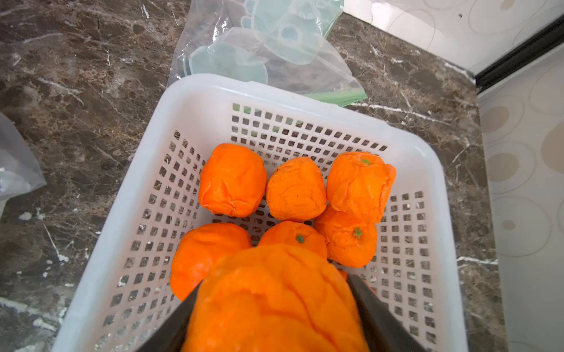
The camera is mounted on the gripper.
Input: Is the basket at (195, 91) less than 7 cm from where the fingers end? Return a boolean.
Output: false
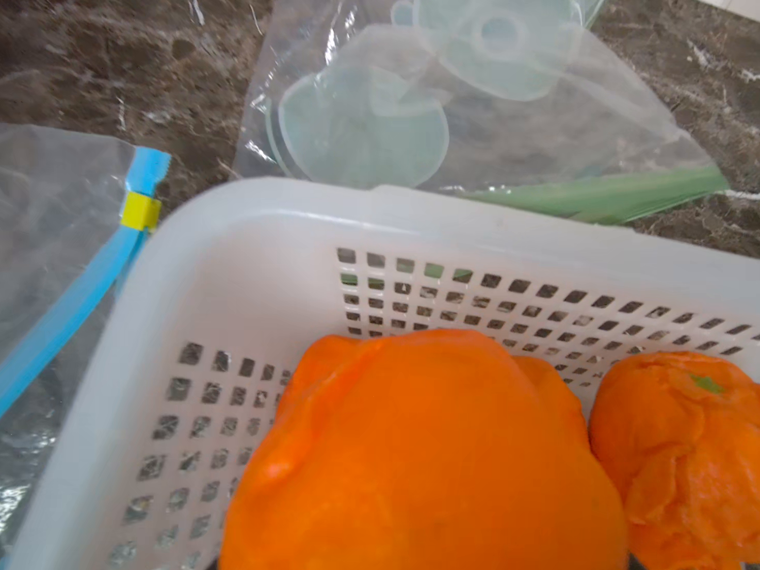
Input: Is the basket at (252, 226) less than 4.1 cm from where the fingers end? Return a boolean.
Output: false
